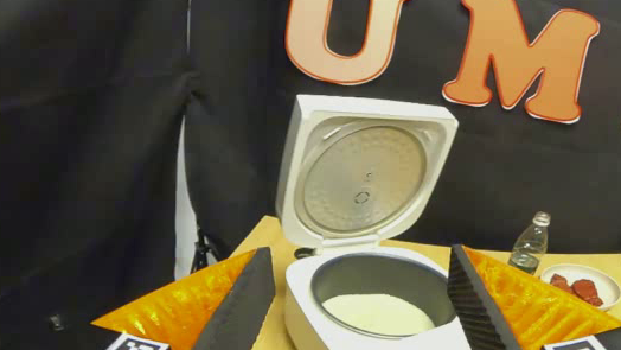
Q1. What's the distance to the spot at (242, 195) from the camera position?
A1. about 44.7 in

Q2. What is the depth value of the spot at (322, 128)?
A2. about 17.6 in

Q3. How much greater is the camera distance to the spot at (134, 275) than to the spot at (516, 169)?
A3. about 5.3 in

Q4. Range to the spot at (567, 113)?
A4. about 30.2 in

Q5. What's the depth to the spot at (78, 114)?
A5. about 26.6 in

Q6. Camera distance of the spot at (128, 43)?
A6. about 29.9 in

